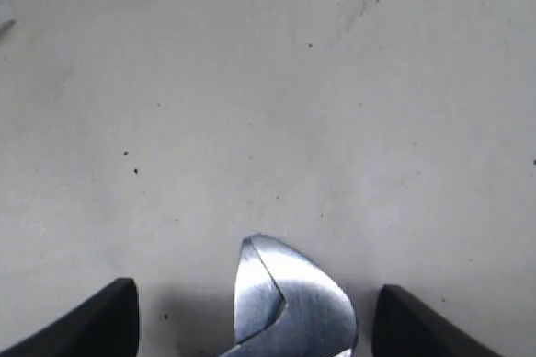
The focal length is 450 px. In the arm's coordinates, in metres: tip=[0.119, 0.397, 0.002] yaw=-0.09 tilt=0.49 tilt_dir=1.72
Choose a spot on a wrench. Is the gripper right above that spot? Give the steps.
Wrench: at (294, 345)
Spot straight below the gripper: (251, 329)
Error right in the picture ~ 0.011 m
Error up in the picture ~ -0.003 m
Picture right, in the arm's axes = (cos(yaw), sin(yaw)) = (cos(-0.09), sin(-0.09)) = (0.996, -0.090)
Picture up, in the arm's axes = (-sin(yaw), cos(yaw)) = (0.090, 0.996)
Move = error right * picture right + error up * picture up = 0.011 * (0.996, -0.090) + (-0.003) * (0.090, 0.996) = (0.011, -0.004) m
Target = tip + move = (0.119, 0.397) + (0.011, -0.004) = (0.130, 0.393) m
Distance to move = sqrt(0.011**2 + (-0.004)**2) = 0.012 m
Lined up (within 0.02 m)? 0.012 < 0.02, so yes
